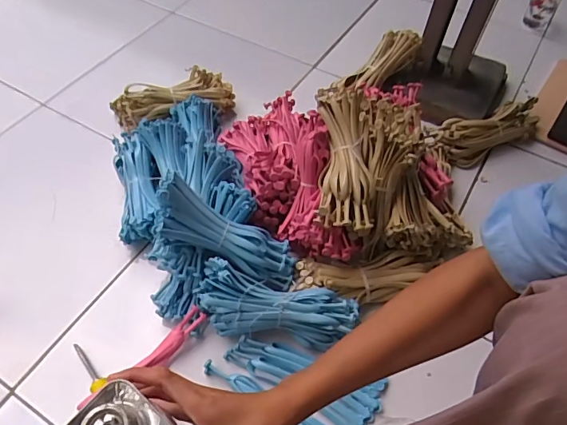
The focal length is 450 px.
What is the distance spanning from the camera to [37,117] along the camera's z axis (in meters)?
0.847

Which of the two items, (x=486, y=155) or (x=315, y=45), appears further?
(x=315, y=45)

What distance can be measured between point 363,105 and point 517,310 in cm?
40.5

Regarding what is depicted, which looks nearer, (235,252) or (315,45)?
(235,252)

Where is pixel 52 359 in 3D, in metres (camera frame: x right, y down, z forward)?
(-0.310, 0.196, 0.600)

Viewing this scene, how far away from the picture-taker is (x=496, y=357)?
0.946ft

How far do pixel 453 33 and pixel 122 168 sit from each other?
26.05 inches

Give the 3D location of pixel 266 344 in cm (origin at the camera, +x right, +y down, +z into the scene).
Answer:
(-2.3, 17.7, 60.1)

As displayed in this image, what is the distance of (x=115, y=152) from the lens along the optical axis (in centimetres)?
76.7

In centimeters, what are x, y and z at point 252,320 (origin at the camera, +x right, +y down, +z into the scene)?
(-4.0, 14.1, 58.3)

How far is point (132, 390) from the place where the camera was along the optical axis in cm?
35.6

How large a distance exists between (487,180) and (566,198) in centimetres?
52.9

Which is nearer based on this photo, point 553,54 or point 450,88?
point 450,88

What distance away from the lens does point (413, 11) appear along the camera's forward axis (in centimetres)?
113.0

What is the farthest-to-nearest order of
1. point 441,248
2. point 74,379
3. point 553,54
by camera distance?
point 553,54, point 441,248, point 74,379

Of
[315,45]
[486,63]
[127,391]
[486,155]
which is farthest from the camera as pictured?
[315,45]

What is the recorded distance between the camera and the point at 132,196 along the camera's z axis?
2.291ft

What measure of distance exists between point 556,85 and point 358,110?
515 mm

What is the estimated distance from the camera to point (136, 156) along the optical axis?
734 millimetres

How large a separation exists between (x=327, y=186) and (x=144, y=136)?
0.335 metres

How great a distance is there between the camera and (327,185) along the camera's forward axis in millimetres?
601

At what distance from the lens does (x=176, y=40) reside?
108.8cm

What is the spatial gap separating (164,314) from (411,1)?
95.4cm
